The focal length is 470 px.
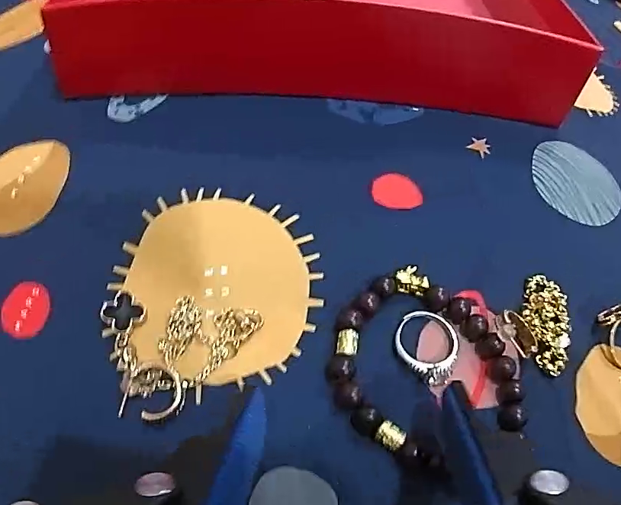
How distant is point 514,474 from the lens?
0.247 ft

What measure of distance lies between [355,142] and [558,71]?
0.318 feet

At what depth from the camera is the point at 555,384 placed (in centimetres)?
13.4

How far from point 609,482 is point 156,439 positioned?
14.0 centimetres

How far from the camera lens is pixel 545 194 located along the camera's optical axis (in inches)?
7.07

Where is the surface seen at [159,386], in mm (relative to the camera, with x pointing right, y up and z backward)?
(-44, -38, -126)

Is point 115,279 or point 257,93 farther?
point 257,93

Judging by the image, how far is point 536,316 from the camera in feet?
0.479

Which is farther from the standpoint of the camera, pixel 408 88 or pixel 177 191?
pixel 408 88

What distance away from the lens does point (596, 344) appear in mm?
143

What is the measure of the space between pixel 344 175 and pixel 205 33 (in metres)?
0.079

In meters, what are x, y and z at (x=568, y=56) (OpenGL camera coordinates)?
(0.109, 0.086, -0.167)

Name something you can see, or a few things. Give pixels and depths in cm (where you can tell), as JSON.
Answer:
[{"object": "tangled gold chain", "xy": [182, 345]}, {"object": "red tray", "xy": [320, 59], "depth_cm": 17.9}, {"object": "dark bead bracelet", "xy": [426, 364]}]

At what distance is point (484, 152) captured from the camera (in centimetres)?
18.7

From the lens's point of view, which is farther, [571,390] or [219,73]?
[219,73]

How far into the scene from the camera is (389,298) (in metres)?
0.148

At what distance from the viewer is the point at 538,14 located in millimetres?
215

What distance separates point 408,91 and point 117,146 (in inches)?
4.88
